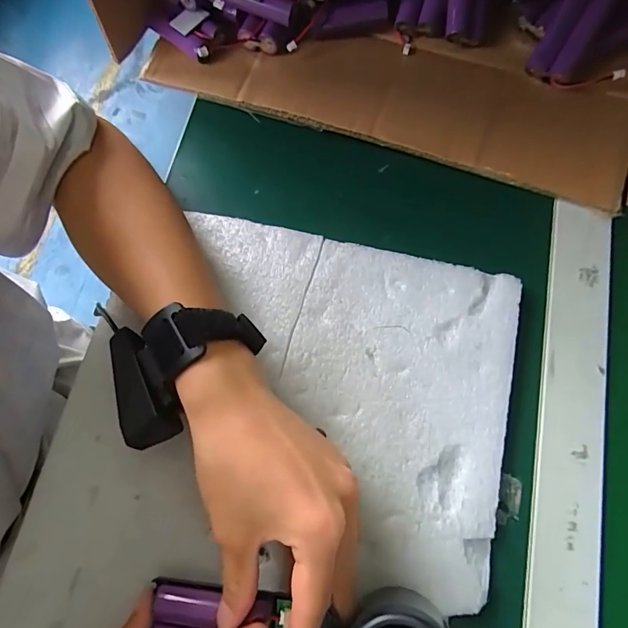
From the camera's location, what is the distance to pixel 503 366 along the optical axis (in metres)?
0.290

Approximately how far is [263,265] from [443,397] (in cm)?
15.1

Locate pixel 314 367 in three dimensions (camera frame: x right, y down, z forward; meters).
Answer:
(0.000, 0.036, 0.287)

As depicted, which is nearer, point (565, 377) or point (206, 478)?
point (206, 478)

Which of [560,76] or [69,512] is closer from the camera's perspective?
[69,512]

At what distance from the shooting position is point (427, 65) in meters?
0.375

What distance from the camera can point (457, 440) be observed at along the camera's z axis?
276mm

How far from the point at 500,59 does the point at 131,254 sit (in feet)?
1.118

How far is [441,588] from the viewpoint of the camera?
25.0cm

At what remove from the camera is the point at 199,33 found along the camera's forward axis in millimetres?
352

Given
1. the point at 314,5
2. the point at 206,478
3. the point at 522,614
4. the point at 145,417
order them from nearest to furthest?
the point at 206,478
the point at 145,417
the point at 522,614
the point at 314,5

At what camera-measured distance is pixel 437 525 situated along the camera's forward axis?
0.261 m

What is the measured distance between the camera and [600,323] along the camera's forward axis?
0.310 metres

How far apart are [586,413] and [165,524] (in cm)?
27.7

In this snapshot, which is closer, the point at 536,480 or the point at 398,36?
the point at 536,480

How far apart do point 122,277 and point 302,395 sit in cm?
13.7

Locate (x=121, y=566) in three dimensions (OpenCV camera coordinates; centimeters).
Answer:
(-11.6, 15.2, 25.0)

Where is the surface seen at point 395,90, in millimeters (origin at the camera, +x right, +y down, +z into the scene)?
(71, -196, 383)

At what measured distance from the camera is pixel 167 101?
51.47 inches

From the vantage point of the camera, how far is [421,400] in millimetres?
283

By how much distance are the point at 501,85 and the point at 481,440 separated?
0.293 metres

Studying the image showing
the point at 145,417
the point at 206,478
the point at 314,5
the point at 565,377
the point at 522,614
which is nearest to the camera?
the point at 206,478

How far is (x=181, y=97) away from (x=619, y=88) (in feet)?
3.995
